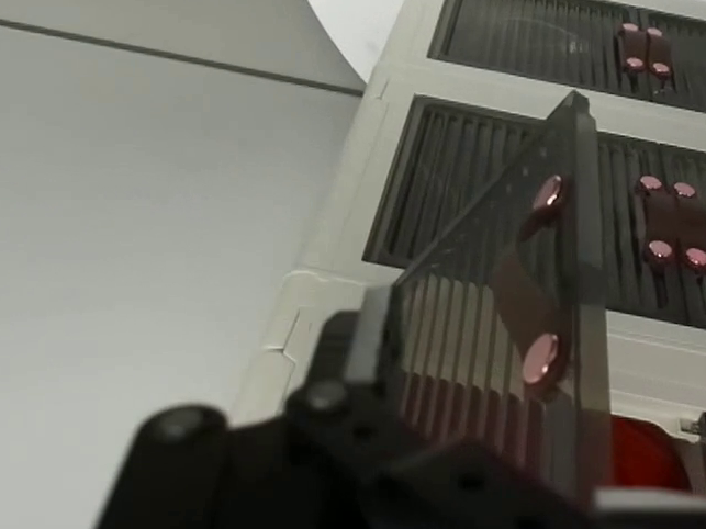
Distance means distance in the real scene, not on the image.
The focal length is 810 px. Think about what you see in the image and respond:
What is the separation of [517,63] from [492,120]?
0.11m

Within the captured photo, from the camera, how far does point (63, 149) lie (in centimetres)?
103.7

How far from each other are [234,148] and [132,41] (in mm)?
317

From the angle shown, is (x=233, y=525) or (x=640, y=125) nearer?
(x=233, y=525)

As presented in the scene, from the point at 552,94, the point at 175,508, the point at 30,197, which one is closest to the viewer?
the point at 175,508

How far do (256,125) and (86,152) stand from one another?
0.21 meters

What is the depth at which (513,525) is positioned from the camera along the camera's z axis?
84 millimetres

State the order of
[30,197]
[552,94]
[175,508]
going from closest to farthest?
1. [175,508]
2. [552,94]
3. [30,197]

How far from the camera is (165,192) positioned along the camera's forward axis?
0.99 metres

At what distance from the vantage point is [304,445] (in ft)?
0.37

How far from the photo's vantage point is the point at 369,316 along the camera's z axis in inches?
5.67

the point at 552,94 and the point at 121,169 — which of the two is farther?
the point at 121,169

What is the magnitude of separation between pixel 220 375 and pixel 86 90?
21.56 inches

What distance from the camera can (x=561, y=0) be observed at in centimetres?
81.3

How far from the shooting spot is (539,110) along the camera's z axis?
64.2cm

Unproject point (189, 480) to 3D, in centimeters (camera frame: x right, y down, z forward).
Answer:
(-1.9, 2.6, 10.2)

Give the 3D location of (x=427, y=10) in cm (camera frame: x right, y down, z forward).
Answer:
(7.2, -24.5, 76.5)

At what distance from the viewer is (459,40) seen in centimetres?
73.5

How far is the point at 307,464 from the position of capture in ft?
0.37

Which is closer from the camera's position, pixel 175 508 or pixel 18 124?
pixel 175 508

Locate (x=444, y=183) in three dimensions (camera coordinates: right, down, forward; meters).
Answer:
(0.066, -0.058, 0.573)

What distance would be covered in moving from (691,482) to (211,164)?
76.3 centimetres

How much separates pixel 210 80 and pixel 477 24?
0.54m
